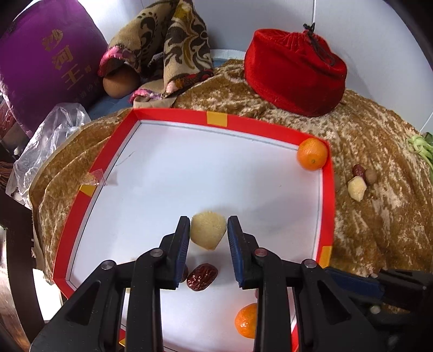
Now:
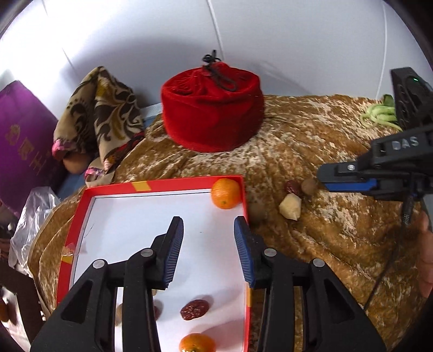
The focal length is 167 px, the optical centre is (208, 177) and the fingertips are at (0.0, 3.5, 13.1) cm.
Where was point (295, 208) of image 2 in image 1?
[362, 190]
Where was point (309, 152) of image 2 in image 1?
[371, 148]
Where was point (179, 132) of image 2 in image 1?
[267, 80]
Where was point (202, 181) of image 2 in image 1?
[291, 134]
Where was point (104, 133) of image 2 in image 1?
[176, 54]
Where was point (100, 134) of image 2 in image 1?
[171, 54]
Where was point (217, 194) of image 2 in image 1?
[309, 151]
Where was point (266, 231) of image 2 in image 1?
[335, 203]
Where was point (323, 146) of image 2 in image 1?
[380, 148]
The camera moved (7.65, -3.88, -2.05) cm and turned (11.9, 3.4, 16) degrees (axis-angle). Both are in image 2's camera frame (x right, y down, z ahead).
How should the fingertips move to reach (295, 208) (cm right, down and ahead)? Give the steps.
Same point in image 1: (362, 190)
Lens distortion: too large to triangulate
Depth by eye ~ 16.2 cm
Right of the camera ~ 9.5 cm
Down from the camera ~ 3.3 cm
Offset = (right, down, depth) - fingertips = (9.5, 3.3, 16.2) - (0.0, 3.5, 13.1) = (9.5, -0.2, 3.1) cm
Between the fingers? no
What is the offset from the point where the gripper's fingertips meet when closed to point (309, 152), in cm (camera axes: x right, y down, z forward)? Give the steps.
Same point in image 1: (371, 148)
Lens distortion: too large to triangulate
Depth by eye ~ 20.3 cm
Right of the camera ~ 14.3 cm
Down from the camera ~ -3.5 cm
Offset = (right, down, depth) - fingertips = (14.3, -3.5, 20.3) - (0.0, 3.5, 13.1) = (14.3, -7.0, 7.2) cm
Between the fingers? no
